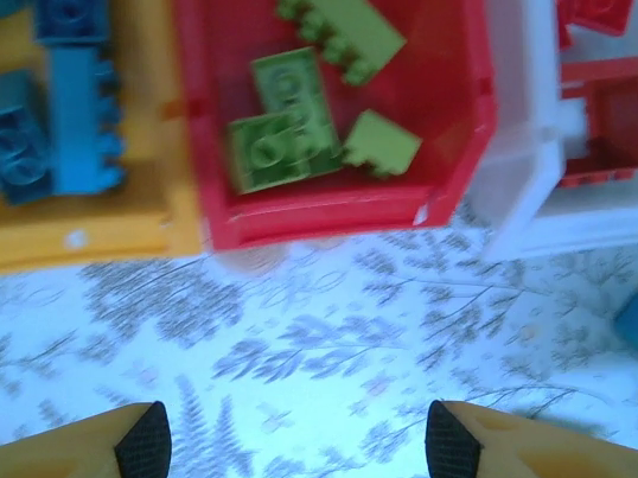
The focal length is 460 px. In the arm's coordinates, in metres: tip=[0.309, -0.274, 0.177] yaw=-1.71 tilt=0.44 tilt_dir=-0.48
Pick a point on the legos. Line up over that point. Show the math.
Legos: pixel (287, 100)
Going straight down, the gripper lands at: (250, 306)
Offset right in the picture ≈ 0.020 m
Offset up in the picture ≈ 0.107 m
Picture right, in the arm's axes = (cos(yaw), sin(yaw)) = (cos(-1.71), sin(-1.71)) = (-0.139, -0.990)
Picture up, in the arm's axes = (-sin(yaw), cos(yaw)) = (0.990, -0.139)
Move = offset right * picture right + offset up * picture up = 0.020 * (-0.139, -0.990) + 0.107 * (0.990, -0.139) = (0.103, -0.035) m
New position = tip + move = (0.309, -0.274) + (0.103, -0.035) = (0.412, -0.309) m
Length of the move = sqrt(0.103^2 + (-0.035)^2) = 0.109 m
Lined up before the move (within 0.02 m)? 0.109 >= 0.02, so no
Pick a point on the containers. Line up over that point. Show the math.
Containers: pixel (320, 221)
Going straight down, the gripper lands at: (250, 306)
Offset right in the picture ≈ 0.032 m
Offset up in the picture ≈ 0.045 m
Picture right, in the arm's axes = (cos(yaw), sin(yaw)) = (cos(-1.71), sin(-1.71)) = (-0.139, -0.990)
Picture up, in the arm's axes = (-sin(yaw), cos(yaw)) = (0.990, -0.139)
Move = offset right * picture right + offset up * picture up = 0.032 * (-0.139, -0.990) + 0.045 * (0.990, -0.139) = (0.040, -0.038) m
New position = tip + move = (0.309, -0.274) + (0.040, -0.038) = (0.349, -0.312) m
Length of the move = sqrt(0.040^2 + (-0.038)^2) = 0.055 m
Lined up before the move (within 0.02 m)? 0.055 >= 0.02, so no
